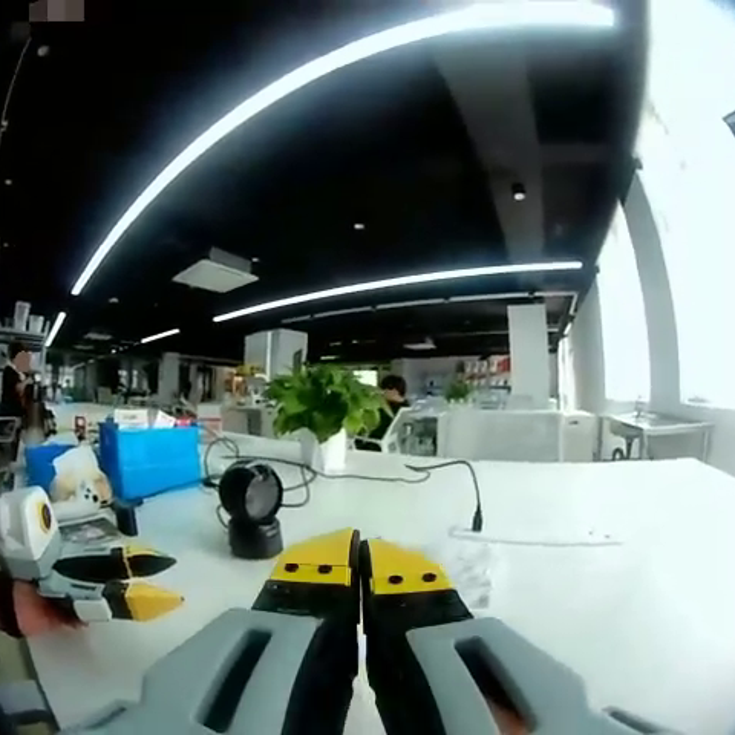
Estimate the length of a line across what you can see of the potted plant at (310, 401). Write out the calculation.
Physical size ~ 26.2 cm
Endpoints: (281, 377), (353, 436)
Apparent size = sqrt((353 - 281)**2 + (436 - 377)**2) = 93 px
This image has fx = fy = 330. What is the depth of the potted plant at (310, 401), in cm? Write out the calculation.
Depth = focal length * physical size / apparent size = 330 * 26.2 / 93 = 93.0 cm
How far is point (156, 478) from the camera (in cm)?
56.2
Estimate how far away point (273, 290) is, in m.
4.641
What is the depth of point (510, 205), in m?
2.587
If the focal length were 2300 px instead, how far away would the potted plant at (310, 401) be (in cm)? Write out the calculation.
Depth = focal length * physical size / apparent size = 2300 * 26.2 / 93 = 648.0 cm
